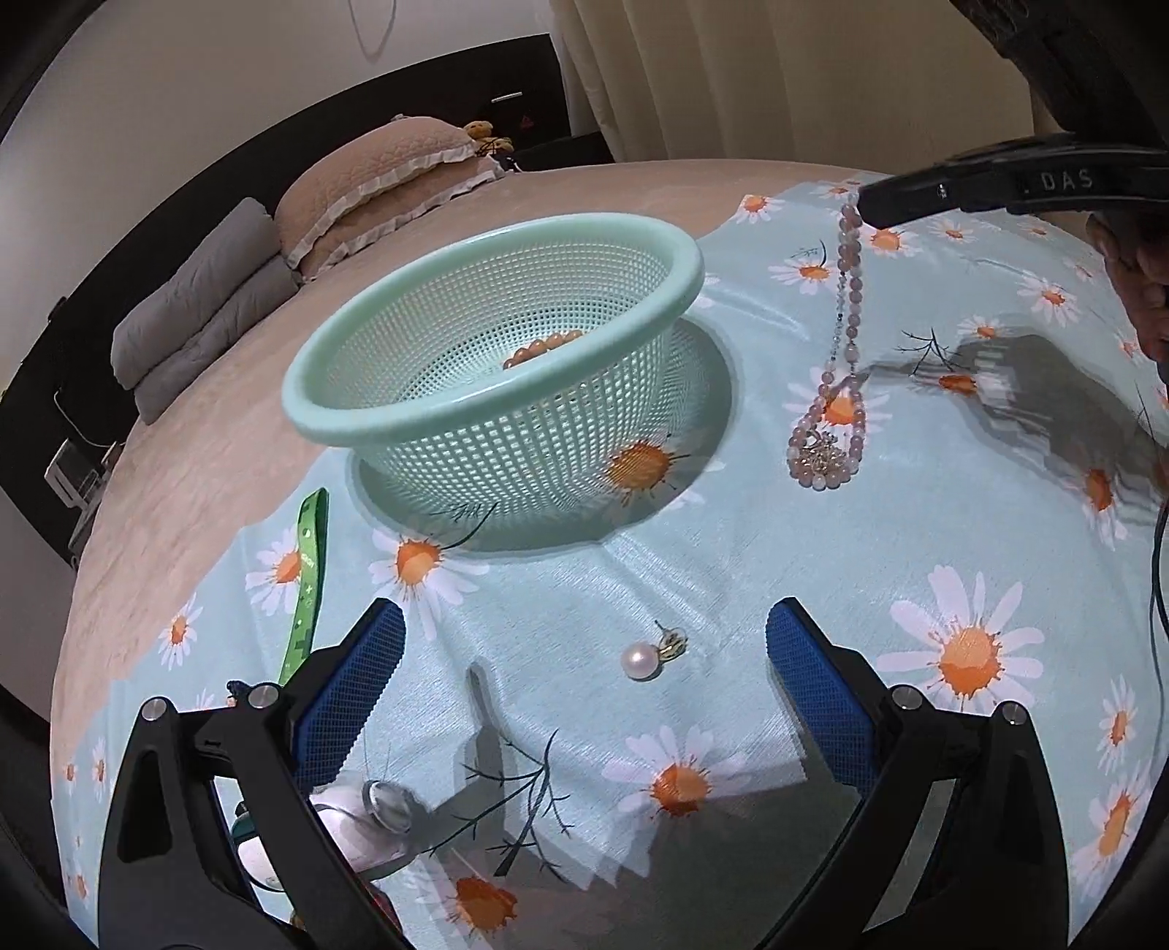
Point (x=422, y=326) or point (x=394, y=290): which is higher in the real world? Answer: point (x=394, y=290)
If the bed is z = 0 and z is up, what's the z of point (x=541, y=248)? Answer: approx. 5.7 centimetres
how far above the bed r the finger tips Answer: approx. 2.4 centimetres
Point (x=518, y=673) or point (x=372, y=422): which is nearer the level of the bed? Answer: point (x=518, y=673)
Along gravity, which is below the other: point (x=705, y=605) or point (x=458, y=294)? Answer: point (x=705, y=605)
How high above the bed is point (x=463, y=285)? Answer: approx. 5.0 centimetres
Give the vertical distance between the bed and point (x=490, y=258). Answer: approx. 6.1 centimetres
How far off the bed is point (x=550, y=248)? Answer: approx. 5.6 centimetres
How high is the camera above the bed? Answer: approx. 13.8 centimetres
